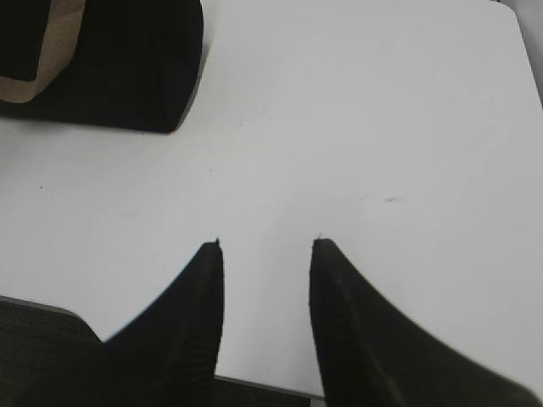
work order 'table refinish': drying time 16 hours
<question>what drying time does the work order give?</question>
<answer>16 hours</answer>
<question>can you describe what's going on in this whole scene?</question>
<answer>a wrist camera looks down at a mostly bare white surface with a few tiny specks and marks on it. two dark gripper fingers reach in from the bottom, and a black object with a tan, curved part sits partly out of frame at the top left.</answer>
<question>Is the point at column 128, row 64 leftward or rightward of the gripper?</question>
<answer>left</answer>
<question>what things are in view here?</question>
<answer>a white surface, two dark gripper fingers, a black object with a tan curved part, and some dark area past the surface's edge.</answer>
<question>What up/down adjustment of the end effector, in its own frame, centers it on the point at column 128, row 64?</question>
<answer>22 millimeters up</answer>
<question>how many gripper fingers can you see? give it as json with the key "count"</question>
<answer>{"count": 2}</answer>
